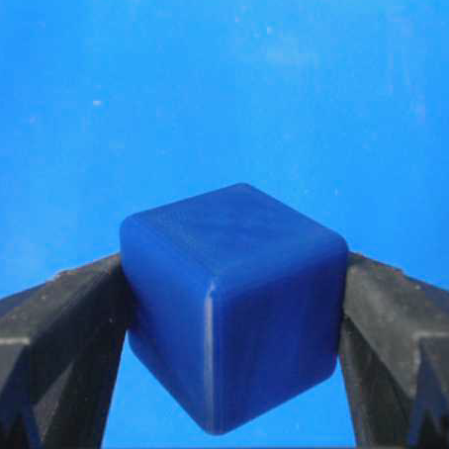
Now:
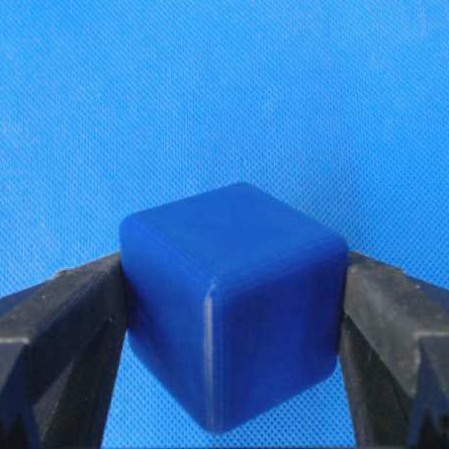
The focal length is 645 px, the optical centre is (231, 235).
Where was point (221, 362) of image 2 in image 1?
moved
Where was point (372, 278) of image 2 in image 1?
on the gripper
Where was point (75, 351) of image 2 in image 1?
on the gripper
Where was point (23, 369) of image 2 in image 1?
on the gripper
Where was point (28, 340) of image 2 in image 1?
on the gripper
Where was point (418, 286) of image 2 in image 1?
on the gripper
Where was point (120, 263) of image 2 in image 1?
on the gripper
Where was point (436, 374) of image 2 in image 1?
on the gripper
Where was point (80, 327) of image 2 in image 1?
on the gripper
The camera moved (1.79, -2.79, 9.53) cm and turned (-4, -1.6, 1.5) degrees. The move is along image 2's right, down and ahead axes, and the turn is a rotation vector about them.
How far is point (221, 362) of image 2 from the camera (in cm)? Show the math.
Match in image 1: it moved, so can't triangulate
Estimated depth ≈ 11.7 cm
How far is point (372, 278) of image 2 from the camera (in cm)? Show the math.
Match in image 1: it moves with the camera, so can't triangulate
Estimated depth ≈ 12.5 cm
